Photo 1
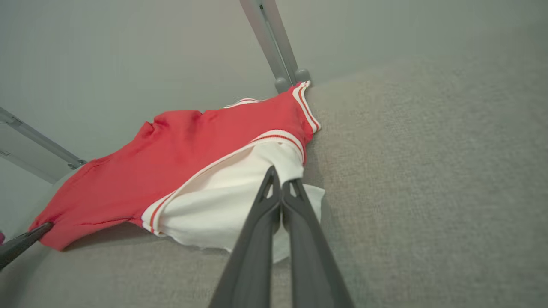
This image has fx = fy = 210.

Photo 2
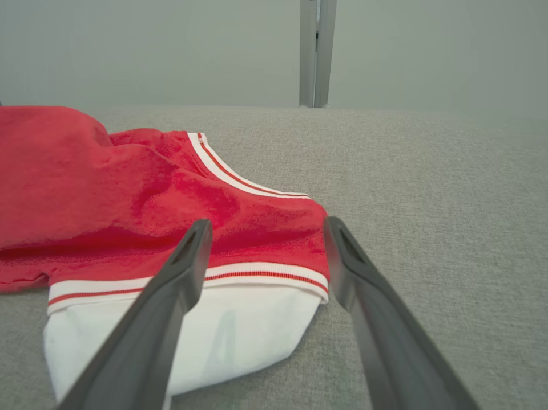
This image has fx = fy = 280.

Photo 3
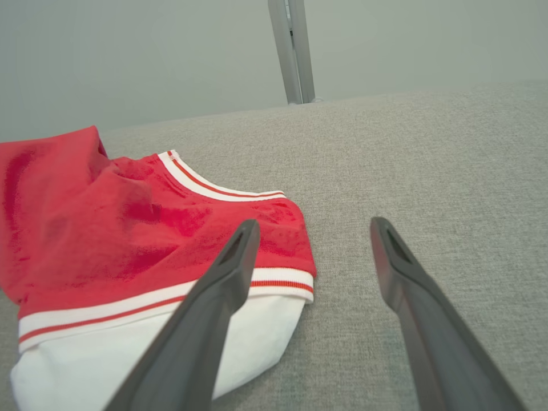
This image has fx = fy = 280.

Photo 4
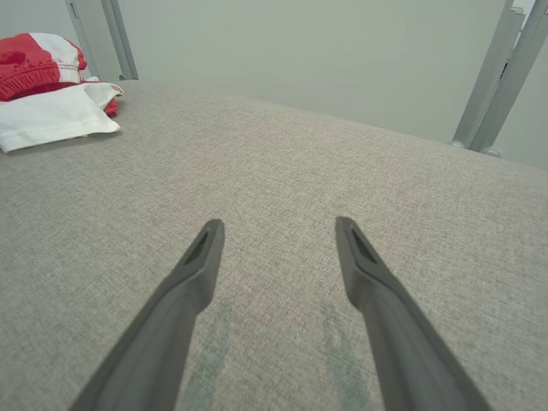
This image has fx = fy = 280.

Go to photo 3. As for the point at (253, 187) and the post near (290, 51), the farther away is the post near (290, 51).
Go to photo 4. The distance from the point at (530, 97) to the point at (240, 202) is 57.8 cm.
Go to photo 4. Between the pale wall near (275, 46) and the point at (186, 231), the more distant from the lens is the pale wall near (275, 46).
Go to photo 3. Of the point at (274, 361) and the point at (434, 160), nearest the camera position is the point at (274, 361).
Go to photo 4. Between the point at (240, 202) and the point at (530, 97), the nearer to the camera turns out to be the point at (240, 202).
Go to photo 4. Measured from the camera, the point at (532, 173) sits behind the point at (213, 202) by 3.3 cm.
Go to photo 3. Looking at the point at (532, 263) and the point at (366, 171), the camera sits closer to the point at (532, 263).
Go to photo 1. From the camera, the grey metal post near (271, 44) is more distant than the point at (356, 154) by 36.6 cm.
